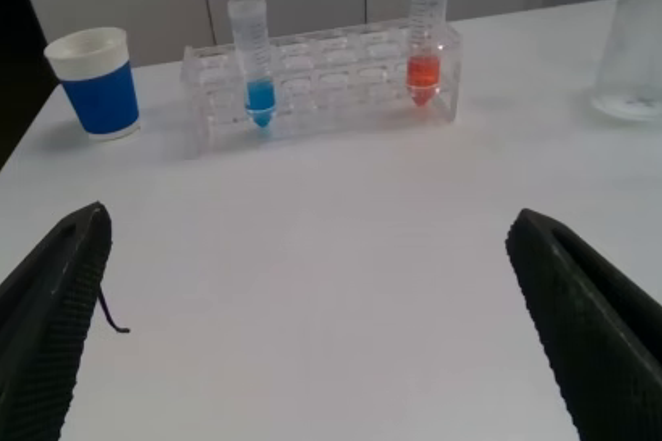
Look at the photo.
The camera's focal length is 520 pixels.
Please estimate the real-world length of the blue-and-white paper cup, taking its longest visible dimension. Round it.
Answer:
11cm
Does a 9.8cm opening suffice to grasp the blue-and-white paper cup across its width? (yes/no)
Answer:
Yes
Need depth of the blue-and-white paper cup from the camera. Round it.
Answer:
46cm
